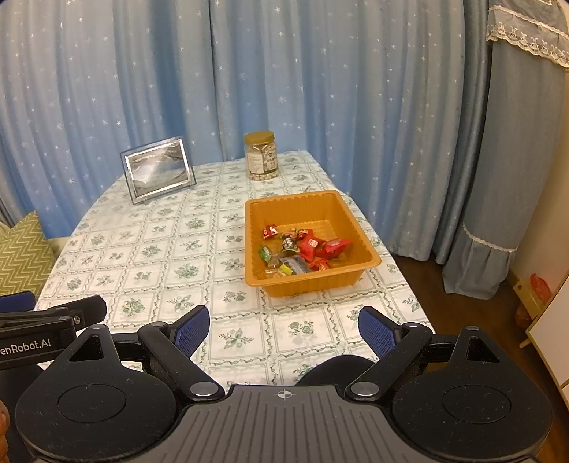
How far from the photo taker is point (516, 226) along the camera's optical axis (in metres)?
1.00

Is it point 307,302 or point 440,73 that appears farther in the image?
point 440,73

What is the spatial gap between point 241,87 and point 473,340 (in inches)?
43.37

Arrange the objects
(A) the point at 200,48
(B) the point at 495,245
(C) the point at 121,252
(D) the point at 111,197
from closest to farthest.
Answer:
(C) the point at 121,252 < (A) the point at 200,48 < (D) the point at 111,197 < (B) the point at 495,245

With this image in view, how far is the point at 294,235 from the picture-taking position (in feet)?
1.85

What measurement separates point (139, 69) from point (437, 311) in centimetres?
180.0

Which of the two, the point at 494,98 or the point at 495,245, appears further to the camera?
the point at 495,245

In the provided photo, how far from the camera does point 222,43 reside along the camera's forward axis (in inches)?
31.91

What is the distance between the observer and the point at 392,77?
980 mm

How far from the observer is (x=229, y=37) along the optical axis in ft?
2.65

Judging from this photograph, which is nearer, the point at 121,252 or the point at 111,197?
the point at 121,252

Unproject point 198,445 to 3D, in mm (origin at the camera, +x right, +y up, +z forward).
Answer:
(-16, -39, 37)

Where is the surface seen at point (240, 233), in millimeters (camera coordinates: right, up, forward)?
(-102, -4, 631)

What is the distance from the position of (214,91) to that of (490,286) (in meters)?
1.68

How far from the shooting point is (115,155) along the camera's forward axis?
97.8cm

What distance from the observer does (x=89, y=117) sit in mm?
858

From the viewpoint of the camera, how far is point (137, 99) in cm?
87.8

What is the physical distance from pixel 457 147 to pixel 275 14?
1067mm

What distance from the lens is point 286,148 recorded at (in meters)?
1.08

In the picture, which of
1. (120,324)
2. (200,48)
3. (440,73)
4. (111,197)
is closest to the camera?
(120,324)

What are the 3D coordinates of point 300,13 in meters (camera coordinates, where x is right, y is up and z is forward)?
(0.058, 0.802, 0.775)

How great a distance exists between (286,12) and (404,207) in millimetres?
1163

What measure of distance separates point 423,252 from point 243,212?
1282mm
